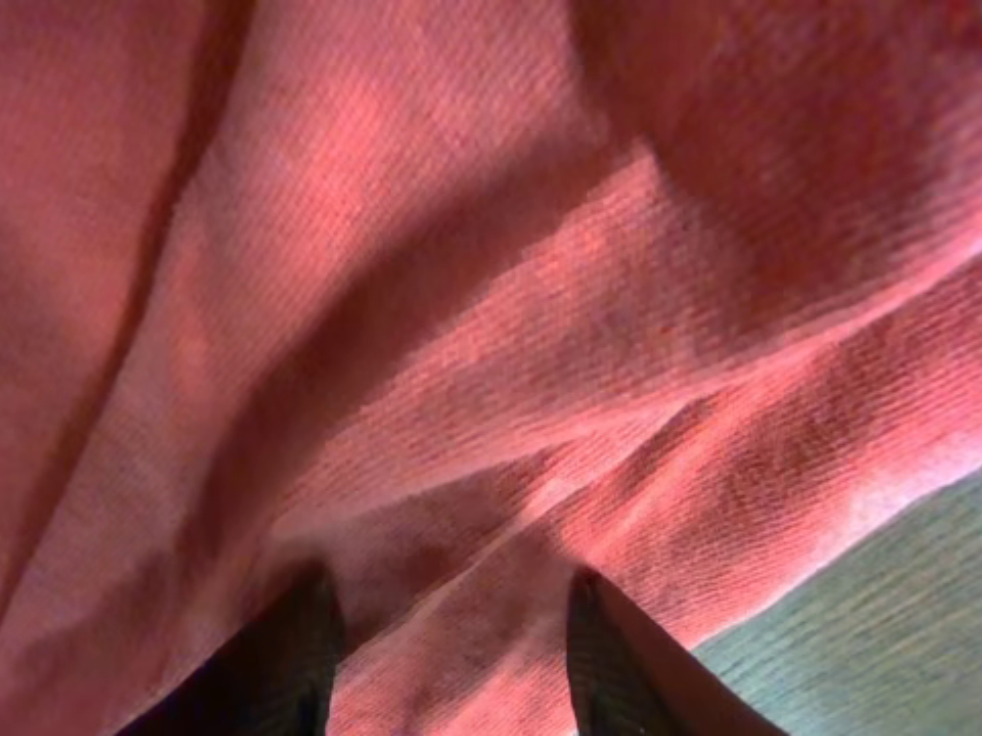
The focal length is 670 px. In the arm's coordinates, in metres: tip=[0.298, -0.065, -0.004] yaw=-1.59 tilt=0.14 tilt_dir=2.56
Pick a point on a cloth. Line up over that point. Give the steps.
Cloth: pixel (330, 268)
Where the gripper would land: (448, 609)
Gap right in the picture: about -0.011 m
Gap up in the picture: about 0.054 m
Picture right, in the arm's axes = (cos(yaw), sin(yaw)) = (cos(-1.59), sin(-1.59)) = (-0.019, -1.000)
Picture up, in the arm's axes = (-sin(yaw), cos(yaw)) = (1.000, -0.019)
Move = gap right * picture right + gap up * picture up = -0.011 * (-0.019, -1.000) + 0.054 * (1.000, -0.019) = (0.054, 0.010) m
Goal = tip + move = (0.298, -0.065) + (0.054, 0.010) = (0.352, -0.055) m
Length of the move = sqrt(0.054^2 + 0.010^2) = 0.055 m
Already lined up (within 0.02 m)? 0.055 >= 0.02, so no
